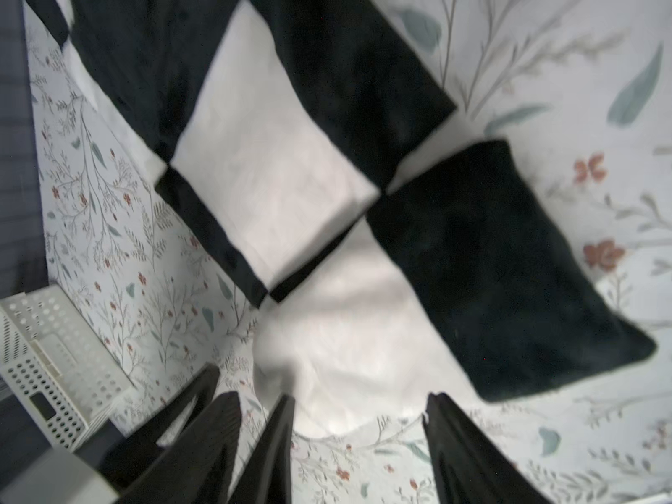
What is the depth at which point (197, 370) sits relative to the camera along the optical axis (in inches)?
16.57

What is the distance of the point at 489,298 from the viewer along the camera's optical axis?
14.1cm

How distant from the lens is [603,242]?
0.521 feet

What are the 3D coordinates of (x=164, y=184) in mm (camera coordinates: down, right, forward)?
(-62, -170, 281)

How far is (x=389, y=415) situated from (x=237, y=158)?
8.58 inches

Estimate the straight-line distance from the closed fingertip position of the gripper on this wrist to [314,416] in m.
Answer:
0.133

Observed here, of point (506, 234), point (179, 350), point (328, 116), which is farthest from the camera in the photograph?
point (179, 350)

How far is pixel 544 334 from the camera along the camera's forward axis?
134 millimetres

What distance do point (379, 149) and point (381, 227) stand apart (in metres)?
0.048

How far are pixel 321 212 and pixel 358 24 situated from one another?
11.4 centimetres

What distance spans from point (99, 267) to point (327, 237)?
440 millimetres

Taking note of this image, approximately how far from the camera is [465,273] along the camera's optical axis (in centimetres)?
14.6

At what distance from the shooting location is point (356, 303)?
178 millimetres

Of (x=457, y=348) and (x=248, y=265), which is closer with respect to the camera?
(x=457, y=348)

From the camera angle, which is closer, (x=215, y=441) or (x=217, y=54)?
(x=215, y=441)

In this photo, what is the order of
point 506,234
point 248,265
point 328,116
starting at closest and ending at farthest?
point 506,234 → point 328,116 → point 248,265

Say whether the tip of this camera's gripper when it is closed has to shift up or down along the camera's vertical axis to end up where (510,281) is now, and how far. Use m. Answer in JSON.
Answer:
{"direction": "up", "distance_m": 0.037}

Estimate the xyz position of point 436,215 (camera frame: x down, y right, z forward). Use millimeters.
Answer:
(-18, 53, 149)

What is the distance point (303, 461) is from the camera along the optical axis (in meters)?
0.369

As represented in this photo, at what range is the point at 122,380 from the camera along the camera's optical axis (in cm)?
53.9

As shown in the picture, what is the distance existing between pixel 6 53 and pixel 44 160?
13.6cm

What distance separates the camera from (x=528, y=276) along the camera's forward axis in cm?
13.0

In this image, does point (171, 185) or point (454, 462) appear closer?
point (454, 462)

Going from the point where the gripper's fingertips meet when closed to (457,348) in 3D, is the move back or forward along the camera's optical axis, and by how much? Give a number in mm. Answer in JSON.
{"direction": "forward", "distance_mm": 63}

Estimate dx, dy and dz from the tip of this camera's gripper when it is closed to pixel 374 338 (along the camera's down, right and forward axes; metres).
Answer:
(0.000, 0.022, 0.080)

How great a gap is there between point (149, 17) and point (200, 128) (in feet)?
0.262

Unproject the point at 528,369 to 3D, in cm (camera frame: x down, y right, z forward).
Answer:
(5.6, 9.8, 14.4)
